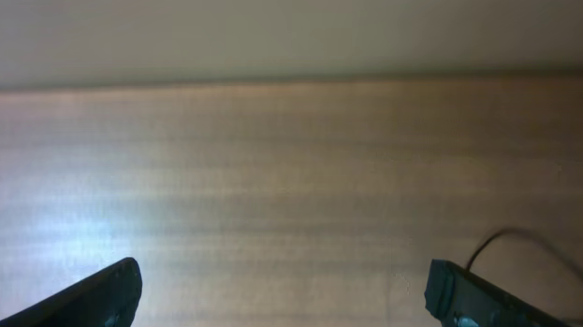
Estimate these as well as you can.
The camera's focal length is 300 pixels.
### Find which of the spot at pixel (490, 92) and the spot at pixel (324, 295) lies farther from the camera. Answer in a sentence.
Seen from the camera, of the spot at pixel (490, 92) and the spot at pixel (324, 295) the further one is the spot at pixel (490, 92).

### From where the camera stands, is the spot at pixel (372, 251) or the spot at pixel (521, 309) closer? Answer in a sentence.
The spot at pixel (372, 251) and the spot at pixel (521, 309) differ in depth, and the closer of them is the spot at pixel (521, 309).

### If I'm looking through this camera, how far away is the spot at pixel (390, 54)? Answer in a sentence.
Seen from the camera, the spot at pixel (390, 54) lies at a depth of 44.5 centimetres.

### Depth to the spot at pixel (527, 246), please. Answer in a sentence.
The distance between the camera and the spot at pixel (527, 246) comes out to 39.5 centimetres.

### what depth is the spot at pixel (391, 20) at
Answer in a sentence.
The spot at pixel (391, 20) sits 38.5 centimetres from the camera.

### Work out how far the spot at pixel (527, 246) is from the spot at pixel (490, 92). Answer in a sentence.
The real-world distance between the spot at pixel (527, 246) and the spot at pixel (490, 92) is approximately 23.2 centimetres.

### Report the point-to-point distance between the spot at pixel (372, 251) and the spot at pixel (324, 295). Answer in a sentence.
The spot at pixel (324, 295) lies at a distance from the spot at pixel (372, 251) of about 8.3 centimetres.

